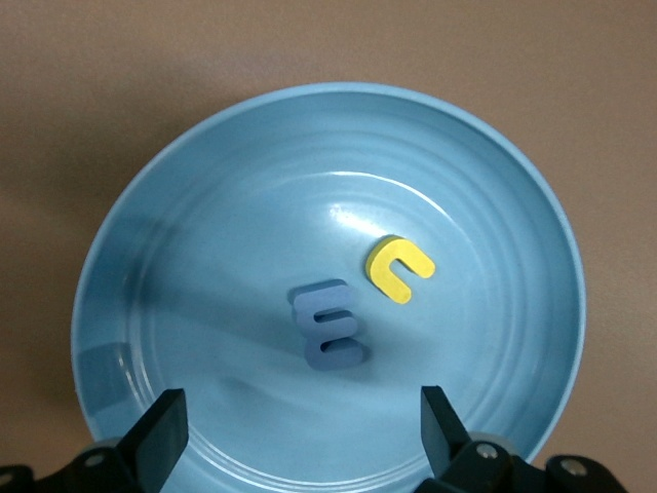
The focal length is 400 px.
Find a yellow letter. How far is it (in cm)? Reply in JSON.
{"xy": [383, 266], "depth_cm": 15.9}
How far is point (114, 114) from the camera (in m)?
0.15
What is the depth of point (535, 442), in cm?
16.8
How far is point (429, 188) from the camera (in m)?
0.16
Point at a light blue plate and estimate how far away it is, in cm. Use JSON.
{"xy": [186, 204], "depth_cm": 14.6}
